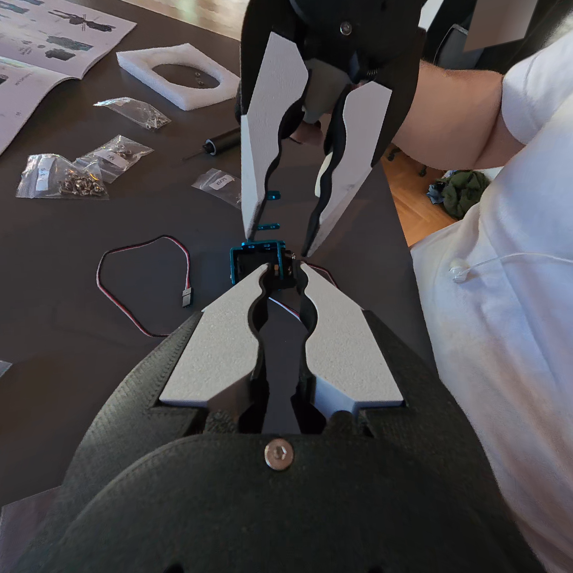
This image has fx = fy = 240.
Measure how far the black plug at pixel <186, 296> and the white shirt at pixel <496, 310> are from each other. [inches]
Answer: approximately 9.0 inches
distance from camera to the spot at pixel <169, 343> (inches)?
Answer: approximately 3.2 inches
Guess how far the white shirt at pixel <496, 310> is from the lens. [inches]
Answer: approximately 6.9 inches
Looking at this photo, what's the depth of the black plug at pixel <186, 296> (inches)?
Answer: approximately 7.0 inches
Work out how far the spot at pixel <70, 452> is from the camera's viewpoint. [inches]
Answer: approximately 4.8 inches
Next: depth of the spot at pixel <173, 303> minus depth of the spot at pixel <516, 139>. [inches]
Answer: approximately -3.2 inches
